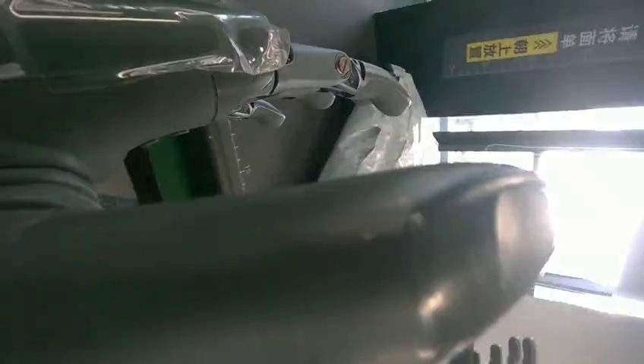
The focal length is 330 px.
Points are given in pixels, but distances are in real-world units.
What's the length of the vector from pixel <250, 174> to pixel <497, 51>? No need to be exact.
0.34 m
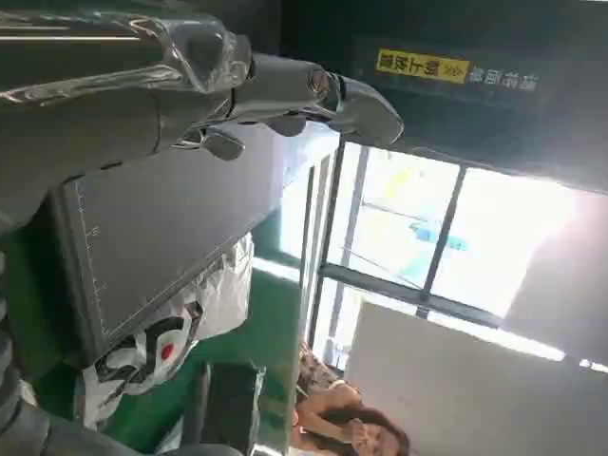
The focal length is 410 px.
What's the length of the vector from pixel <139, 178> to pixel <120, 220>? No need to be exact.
0.04 m
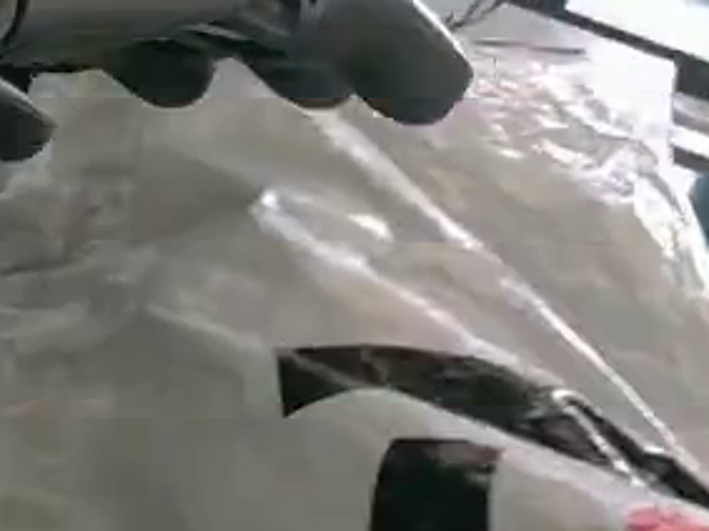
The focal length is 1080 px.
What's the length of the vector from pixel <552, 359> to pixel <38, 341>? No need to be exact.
0.09 m
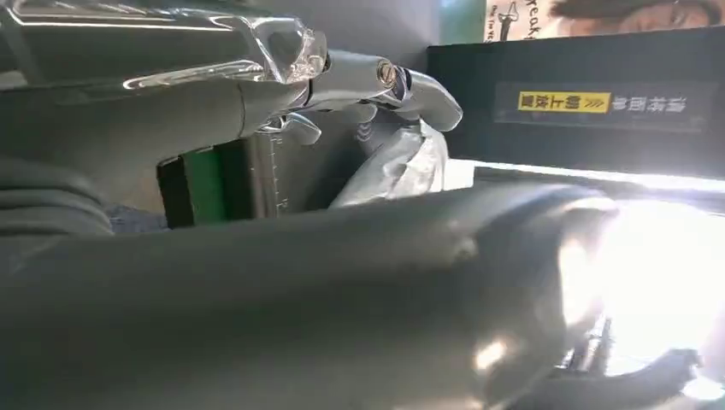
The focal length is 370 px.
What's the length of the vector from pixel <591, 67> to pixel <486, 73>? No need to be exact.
0.11 m
